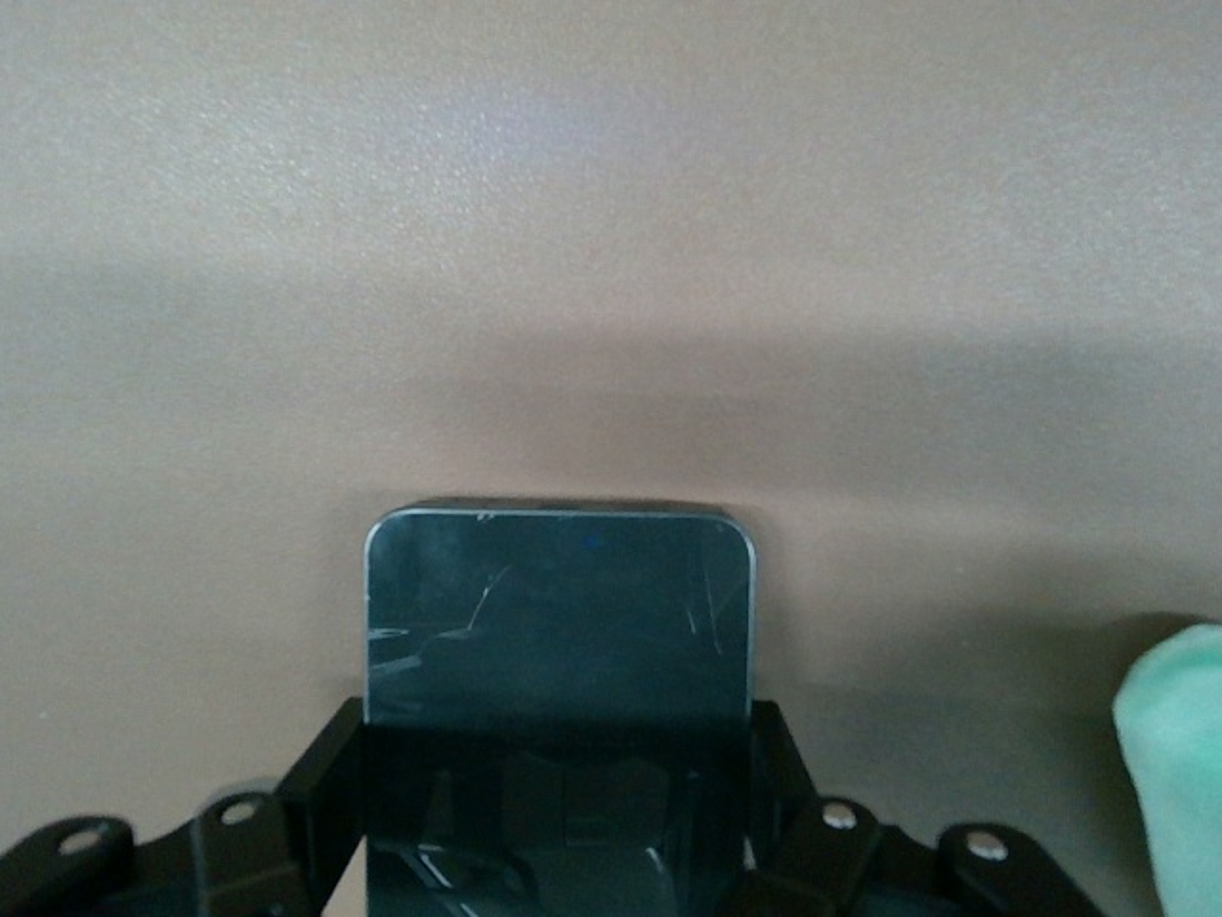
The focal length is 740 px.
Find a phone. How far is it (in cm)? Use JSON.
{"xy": [558, 667], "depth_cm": 14.1}
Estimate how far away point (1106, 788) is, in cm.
15.9
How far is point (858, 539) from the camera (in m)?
0.150
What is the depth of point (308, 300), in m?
0.144
